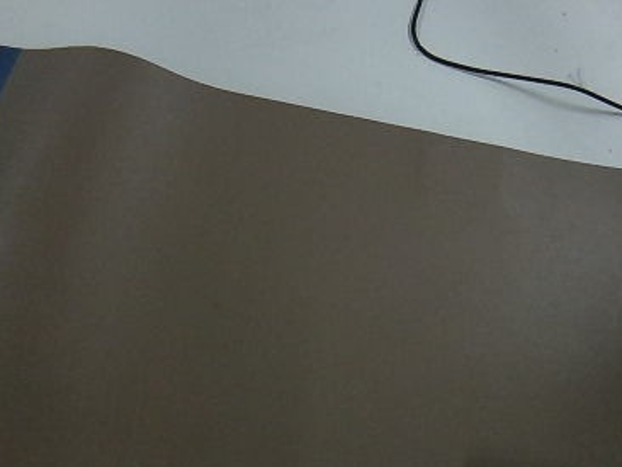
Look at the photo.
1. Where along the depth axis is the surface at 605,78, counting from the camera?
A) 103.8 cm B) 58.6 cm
B) 58.6 cm
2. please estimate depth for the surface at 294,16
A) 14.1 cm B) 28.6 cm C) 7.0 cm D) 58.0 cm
D) 58.0 cm
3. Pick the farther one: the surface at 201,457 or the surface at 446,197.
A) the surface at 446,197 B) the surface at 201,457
A) the surface at 446,197
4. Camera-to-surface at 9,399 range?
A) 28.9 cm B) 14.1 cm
A) 28.9 cm
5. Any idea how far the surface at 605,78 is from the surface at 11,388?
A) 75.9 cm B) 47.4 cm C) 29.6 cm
B) 47.4 cm
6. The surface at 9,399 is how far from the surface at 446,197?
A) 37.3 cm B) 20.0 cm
B) 20.0 cm
